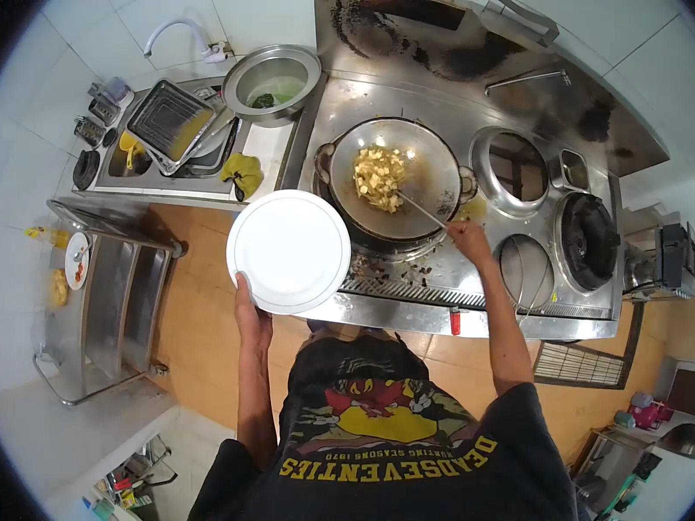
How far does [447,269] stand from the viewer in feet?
2.28

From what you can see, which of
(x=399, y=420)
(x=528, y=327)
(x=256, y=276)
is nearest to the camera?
(x=399, y=420)

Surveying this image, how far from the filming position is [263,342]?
0.43m

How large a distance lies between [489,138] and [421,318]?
0.60 meters

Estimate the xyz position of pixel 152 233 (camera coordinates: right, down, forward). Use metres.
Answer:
(-1.069, -0.143, 1.171)

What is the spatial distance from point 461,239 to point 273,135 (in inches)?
25.07

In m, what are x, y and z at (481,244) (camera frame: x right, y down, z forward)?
(0.252, -0.030, 0.459)

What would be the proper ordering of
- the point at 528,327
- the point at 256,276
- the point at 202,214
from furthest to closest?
the point at 202,214
the point at 528,327
the point at 256,276

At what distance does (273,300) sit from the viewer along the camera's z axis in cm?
46.9

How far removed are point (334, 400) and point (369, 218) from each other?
423mm

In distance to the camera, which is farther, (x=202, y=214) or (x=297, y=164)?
(x=202, y=214)

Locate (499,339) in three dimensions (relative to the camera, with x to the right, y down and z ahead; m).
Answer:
(0.245, 0.131, 0.370)

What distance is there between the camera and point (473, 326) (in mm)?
657

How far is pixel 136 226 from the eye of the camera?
1103 mm

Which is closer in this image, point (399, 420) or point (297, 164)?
point (399, 420)

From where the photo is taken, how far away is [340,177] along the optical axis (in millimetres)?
623

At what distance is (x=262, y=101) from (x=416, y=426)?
0.92m

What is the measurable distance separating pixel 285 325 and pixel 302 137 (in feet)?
3.56

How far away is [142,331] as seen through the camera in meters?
1.11

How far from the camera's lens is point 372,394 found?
14.99 inches

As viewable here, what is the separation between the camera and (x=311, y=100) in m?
0.67

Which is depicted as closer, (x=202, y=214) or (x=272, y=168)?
(x=272, y=168)

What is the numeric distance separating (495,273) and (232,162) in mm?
765
